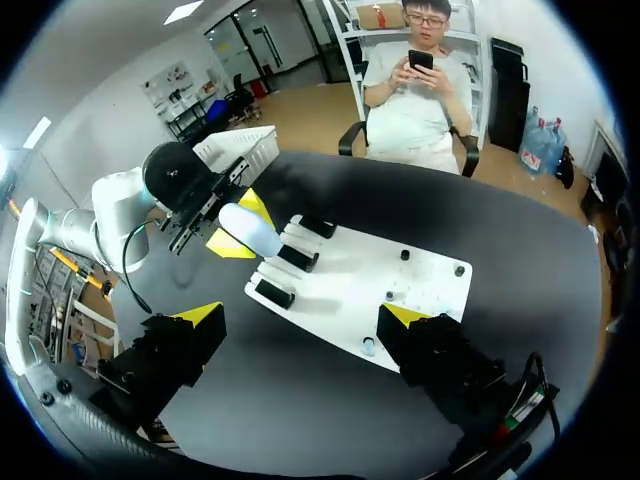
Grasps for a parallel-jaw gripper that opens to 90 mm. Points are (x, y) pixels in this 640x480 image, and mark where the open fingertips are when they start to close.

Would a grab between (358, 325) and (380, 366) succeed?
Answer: Yes

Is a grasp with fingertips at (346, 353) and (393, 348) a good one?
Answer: Yes

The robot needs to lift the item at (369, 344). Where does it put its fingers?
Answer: [[353, 347], [383, 344]]

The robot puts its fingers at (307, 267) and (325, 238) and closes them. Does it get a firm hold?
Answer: No

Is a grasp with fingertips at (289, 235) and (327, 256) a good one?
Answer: No

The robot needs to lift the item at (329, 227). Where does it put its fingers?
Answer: [[313, 240], [325, 220]]

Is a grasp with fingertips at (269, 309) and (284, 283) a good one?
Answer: Yes

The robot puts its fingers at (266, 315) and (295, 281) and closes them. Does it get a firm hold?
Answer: Yes

